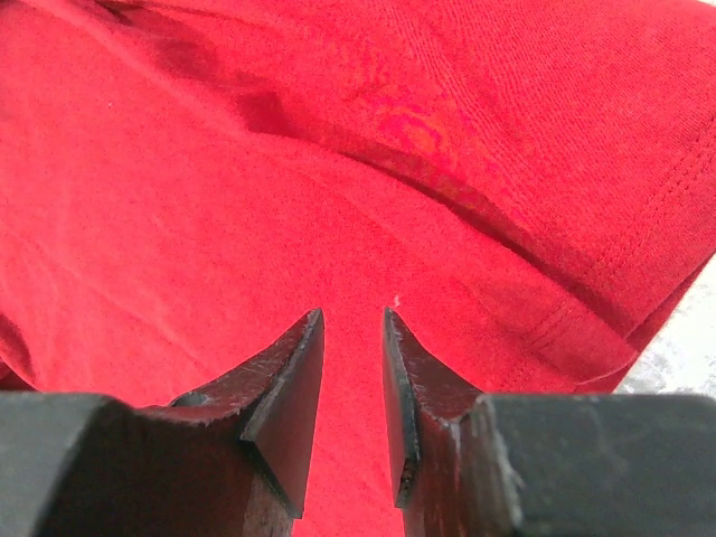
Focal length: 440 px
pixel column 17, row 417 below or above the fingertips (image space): below
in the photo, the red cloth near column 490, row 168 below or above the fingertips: above
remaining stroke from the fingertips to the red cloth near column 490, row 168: 2 inches
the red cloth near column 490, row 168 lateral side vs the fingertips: right
